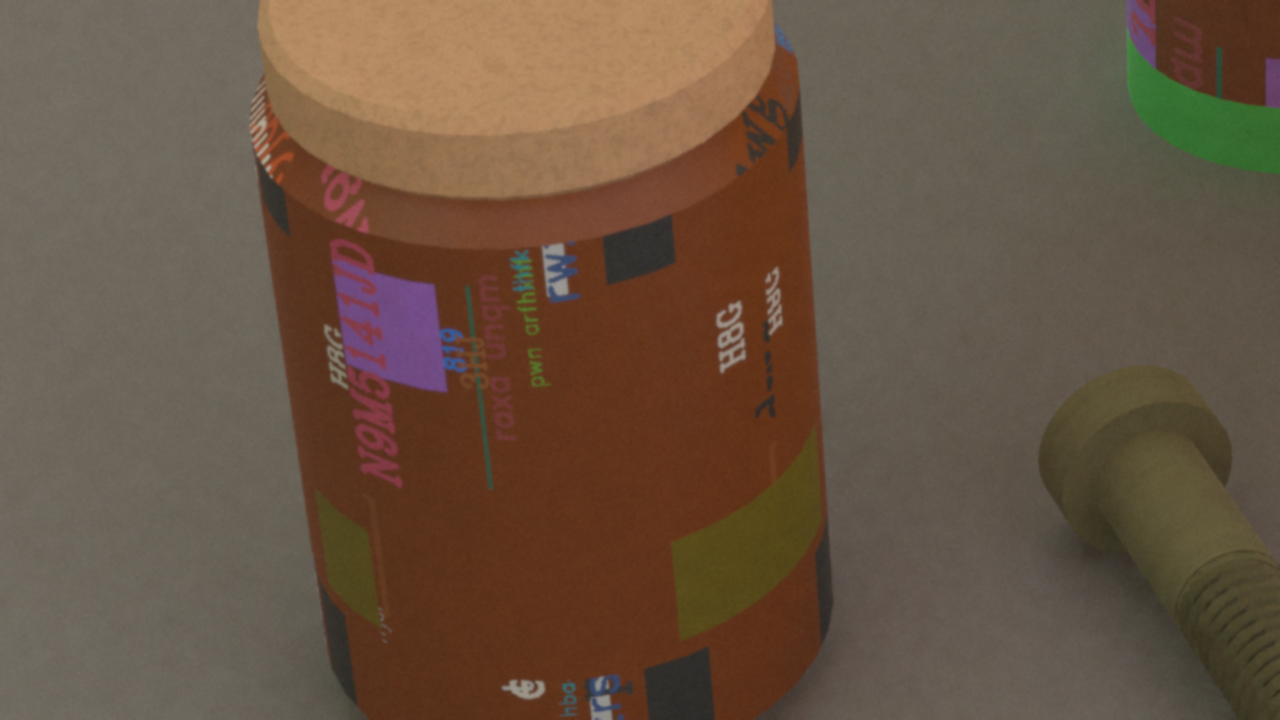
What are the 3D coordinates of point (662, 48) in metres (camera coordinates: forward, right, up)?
(0.698, 0.003, 0.047)

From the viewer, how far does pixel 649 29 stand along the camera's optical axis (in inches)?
27.67

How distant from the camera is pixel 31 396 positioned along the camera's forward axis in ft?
2.826

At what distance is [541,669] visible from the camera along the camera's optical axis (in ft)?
2.428

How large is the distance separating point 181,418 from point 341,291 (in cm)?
14.8

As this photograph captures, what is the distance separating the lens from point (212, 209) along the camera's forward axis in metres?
0.908

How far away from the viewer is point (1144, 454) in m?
0.780

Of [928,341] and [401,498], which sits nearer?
[401,498]

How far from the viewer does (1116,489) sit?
0.780 metres

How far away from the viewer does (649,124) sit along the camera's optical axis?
0.691 m

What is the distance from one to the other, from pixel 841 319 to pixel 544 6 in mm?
167

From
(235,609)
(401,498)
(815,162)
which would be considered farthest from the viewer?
(815,162)

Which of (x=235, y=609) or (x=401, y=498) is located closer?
(x=401, y=498)

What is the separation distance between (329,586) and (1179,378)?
0.492 feet

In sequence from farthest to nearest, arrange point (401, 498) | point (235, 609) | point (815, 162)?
point (815, 162) > point (235, 609) > point (401, 498)

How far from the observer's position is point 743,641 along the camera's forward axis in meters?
0.751

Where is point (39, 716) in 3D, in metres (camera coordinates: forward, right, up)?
(0.785, -0.101, -0.060)

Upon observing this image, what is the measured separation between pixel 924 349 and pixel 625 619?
135 millimetres

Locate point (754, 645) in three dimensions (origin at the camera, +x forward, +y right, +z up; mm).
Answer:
(753, 19, -46)

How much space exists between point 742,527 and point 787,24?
231mm

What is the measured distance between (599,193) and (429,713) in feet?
0.344

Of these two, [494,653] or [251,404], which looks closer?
[494,653]

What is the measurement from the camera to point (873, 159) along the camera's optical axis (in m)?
0.905
